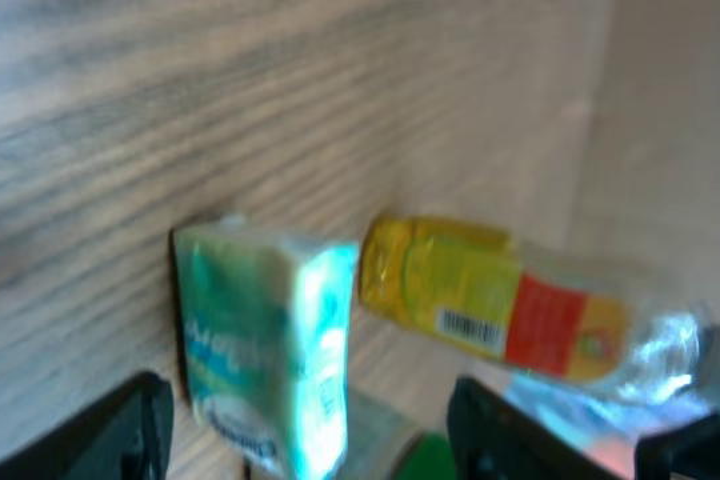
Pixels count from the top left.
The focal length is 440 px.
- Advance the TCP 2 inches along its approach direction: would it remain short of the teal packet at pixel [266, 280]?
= no
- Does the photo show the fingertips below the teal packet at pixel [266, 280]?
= yes
